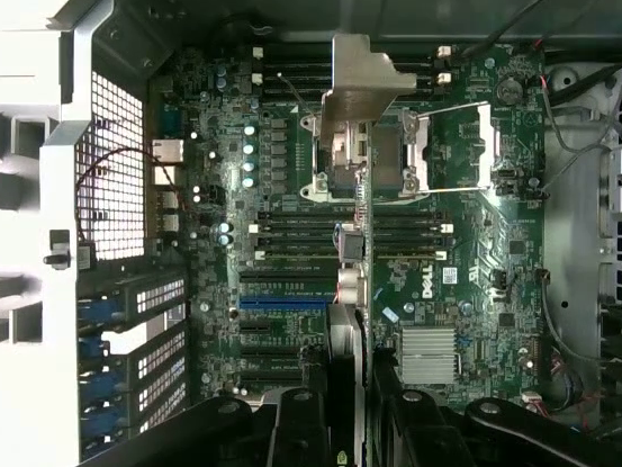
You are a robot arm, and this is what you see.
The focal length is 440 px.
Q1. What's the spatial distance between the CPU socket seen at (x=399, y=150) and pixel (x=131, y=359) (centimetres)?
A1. Approximately 24.1 centimetres.

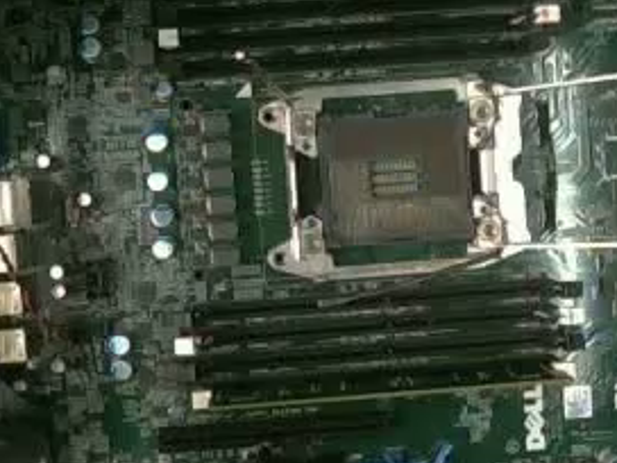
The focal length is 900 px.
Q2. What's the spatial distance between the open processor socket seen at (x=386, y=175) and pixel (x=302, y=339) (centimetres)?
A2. Approximately 7.2 centimetres.

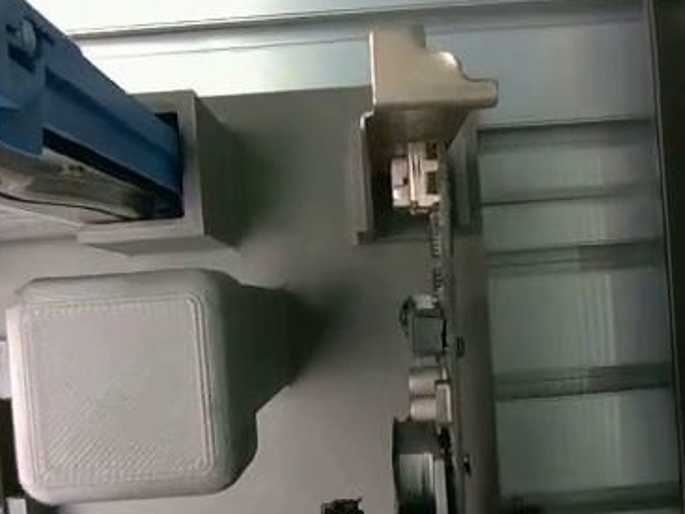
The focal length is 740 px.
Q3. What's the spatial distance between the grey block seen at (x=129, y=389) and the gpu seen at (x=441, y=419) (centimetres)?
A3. Approximately 7.9 centimetres.

